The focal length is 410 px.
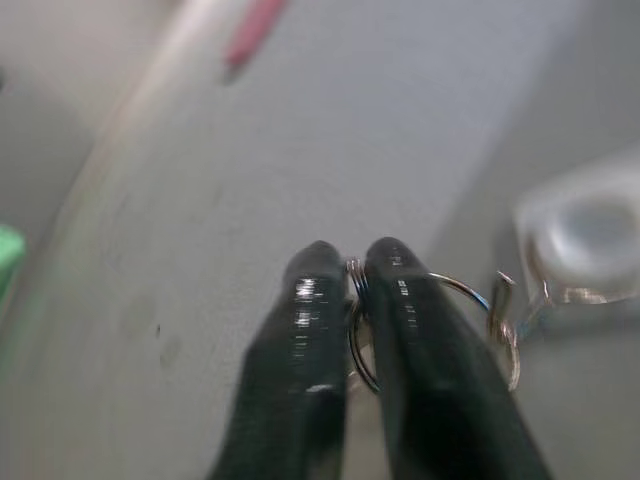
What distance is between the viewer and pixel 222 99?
1.391 ft

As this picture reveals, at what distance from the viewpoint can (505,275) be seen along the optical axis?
0.374 feet

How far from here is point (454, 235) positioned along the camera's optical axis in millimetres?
135

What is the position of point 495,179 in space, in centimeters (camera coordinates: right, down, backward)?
(5.7, -1.9, -13.2)

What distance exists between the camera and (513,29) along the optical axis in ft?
0.514

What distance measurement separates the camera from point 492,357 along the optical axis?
0.066m

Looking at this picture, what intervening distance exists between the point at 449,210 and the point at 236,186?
7.50 inches

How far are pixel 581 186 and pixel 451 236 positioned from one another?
40 millimetres

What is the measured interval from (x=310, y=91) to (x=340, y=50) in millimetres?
32

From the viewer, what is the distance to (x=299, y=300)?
0.072 meters

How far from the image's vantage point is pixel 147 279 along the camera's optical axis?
364mm

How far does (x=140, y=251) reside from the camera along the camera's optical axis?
419 millimetres

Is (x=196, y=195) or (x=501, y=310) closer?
(x=501, y=310)

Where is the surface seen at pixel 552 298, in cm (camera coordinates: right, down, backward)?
(5.9, 1.5, -10.3)

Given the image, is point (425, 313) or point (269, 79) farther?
point (269, 79)

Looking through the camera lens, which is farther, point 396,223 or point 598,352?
point 396,223

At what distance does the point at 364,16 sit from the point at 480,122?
152mm
